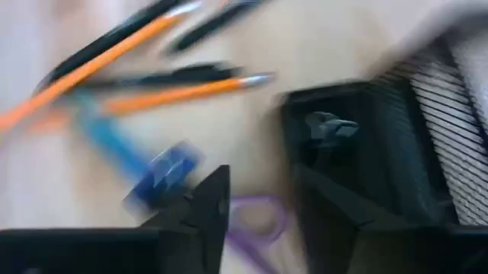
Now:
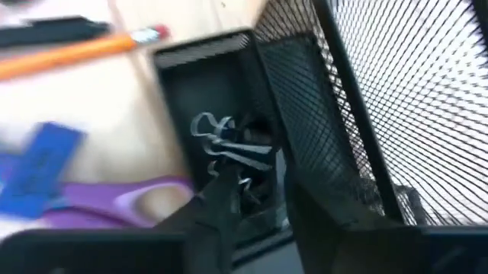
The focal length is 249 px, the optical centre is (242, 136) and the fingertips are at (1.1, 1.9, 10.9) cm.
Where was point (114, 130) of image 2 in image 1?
[230, 153]
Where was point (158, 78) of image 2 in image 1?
[279, 114]
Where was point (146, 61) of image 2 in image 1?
[270, 100]
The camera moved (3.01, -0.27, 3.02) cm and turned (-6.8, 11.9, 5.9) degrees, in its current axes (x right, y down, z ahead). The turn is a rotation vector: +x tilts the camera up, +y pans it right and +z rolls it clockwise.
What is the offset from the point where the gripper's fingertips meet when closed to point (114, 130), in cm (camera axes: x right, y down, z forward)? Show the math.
Same point in image 1: (230, 153)
Lens distortion: small
Without the rotation = (230, 153) rotated by (6.8, -11.9, -5.9) degrees = (177, 127)
Shift in x = 177 - 114 = 63 px
Pixels from centre = 177 - 242 = -65 px
Depth = (focal length * move right - pixels from centre * move ahead) / shift = (249 * 3.01 - (-65) * 3.02) / 63 = (749.49 - (-196.3)) / 63 = 945.79 / 63 = 15.0 cm
Right of the camera = (x - centre x) * depth / focal length = (114 - 242) * 15.0 / 249 = -7.7 cm
Down from the camera = (y - centre y) * depth / focal length = (130 - 136) * 15.0 / 249 = -0.4 cm
Offset = (right, down, depth) - fingertips = (-7.7, -0.4, 15.0) - (1.1, 1.9, 10.9) = (-8.8, -2.3, 4.1) cm
If I closed now, would that point be between the fingertips? no
